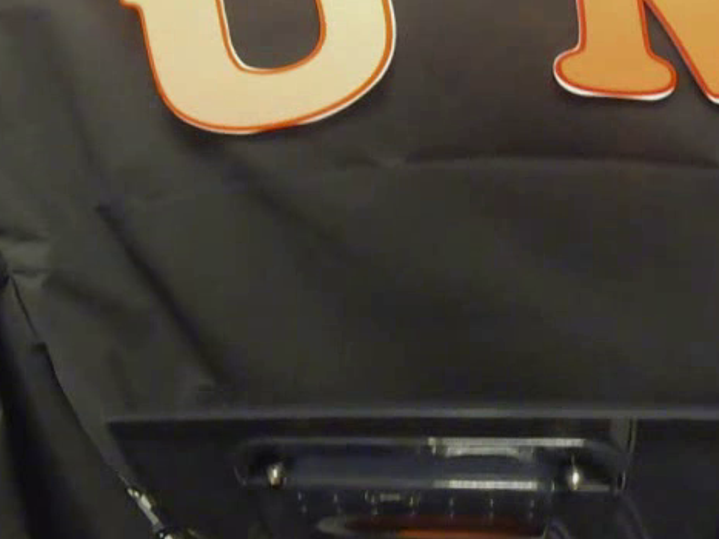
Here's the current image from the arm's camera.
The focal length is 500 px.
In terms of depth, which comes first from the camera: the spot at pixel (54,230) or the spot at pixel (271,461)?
spot at pixel (271,461)
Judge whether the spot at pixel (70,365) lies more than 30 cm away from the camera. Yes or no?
Yes
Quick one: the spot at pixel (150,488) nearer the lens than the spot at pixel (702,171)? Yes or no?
Yes
